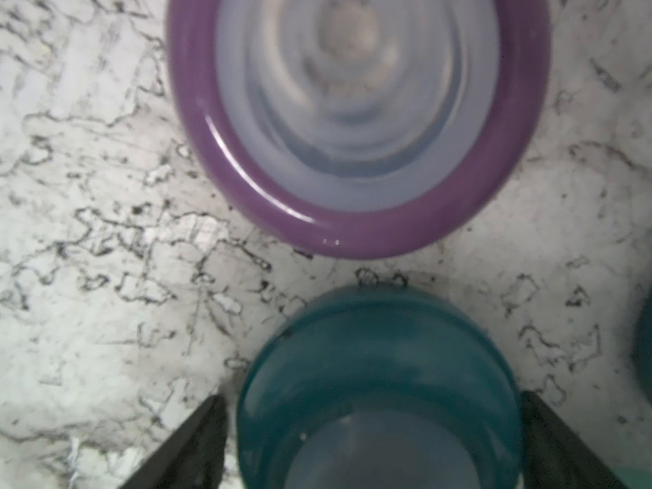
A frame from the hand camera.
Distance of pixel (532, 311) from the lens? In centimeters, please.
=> approx. 8.7 cm
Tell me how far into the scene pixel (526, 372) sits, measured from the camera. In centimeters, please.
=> approx. 9.3 cm
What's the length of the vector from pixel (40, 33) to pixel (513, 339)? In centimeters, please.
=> approx. 12.2 cm
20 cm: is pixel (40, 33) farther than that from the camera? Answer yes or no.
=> no
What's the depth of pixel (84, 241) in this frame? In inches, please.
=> approx. 3.6 in
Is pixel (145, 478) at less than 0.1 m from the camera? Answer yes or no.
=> yes
